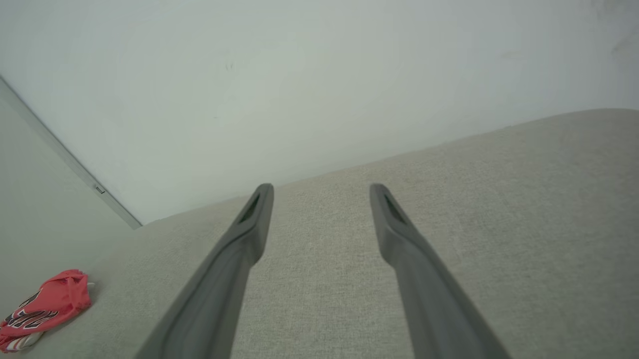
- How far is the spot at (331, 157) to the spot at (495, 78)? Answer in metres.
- Around 0.385 metres, point to point.
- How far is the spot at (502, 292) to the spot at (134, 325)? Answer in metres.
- Around 0.417 metres, point to point.
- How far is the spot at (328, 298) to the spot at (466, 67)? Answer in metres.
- Around 0.501 metres, point to point.
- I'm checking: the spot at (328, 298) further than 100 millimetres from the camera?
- yes
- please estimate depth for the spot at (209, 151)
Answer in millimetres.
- Roughly 675 millimetres.
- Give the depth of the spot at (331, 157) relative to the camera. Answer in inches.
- The spot at (331, 157) sits about 24.6 inches away.
